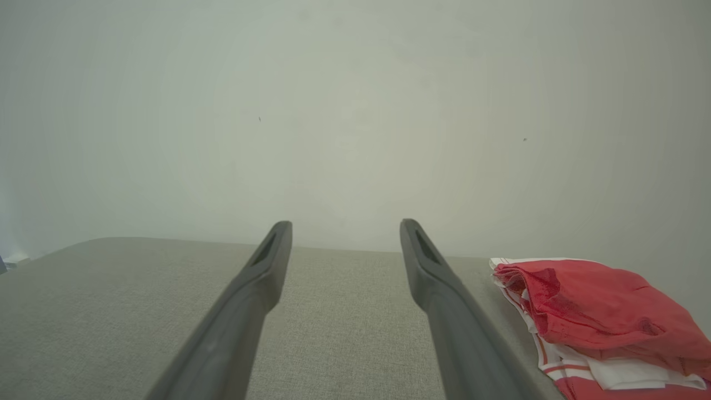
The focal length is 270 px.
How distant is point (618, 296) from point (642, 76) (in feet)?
1.61

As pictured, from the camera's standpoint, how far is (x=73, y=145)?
0.73 m

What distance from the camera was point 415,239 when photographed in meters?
0.10

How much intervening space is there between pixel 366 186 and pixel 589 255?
519mm

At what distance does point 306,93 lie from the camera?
58.5cm

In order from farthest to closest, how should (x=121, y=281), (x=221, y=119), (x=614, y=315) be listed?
1. (x=221, y=119)
2. (x=121, y=281)
3. (x=614, y=315)

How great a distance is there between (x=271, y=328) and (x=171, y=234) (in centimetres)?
62.4

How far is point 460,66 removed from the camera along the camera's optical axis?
523mm

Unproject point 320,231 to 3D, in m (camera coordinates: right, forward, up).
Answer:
(-0.091, 0.681, -0.026)

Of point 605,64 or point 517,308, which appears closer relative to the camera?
point 517,308

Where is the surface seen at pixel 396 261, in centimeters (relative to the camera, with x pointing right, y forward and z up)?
(7.0, 47.8, -7.1)

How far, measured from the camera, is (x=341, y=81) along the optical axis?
1.857ft

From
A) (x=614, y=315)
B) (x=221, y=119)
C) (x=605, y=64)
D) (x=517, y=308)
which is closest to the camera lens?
(x=614, y=315)

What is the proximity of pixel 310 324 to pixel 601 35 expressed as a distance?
693 mm

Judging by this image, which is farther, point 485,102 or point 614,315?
point 485,102

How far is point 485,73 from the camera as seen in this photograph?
20.45 inches

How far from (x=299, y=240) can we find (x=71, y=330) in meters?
0.44

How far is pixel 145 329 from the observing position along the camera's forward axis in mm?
309

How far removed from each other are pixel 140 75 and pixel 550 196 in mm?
978

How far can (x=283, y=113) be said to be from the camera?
1.989 feet

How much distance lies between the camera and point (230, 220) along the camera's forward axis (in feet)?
2.34

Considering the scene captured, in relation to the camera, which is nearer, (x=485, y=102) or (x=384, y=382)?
(x=384, y=382)

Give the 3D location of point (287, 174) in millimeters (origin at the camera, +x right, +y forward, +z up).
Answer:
(-165, 649, 111)
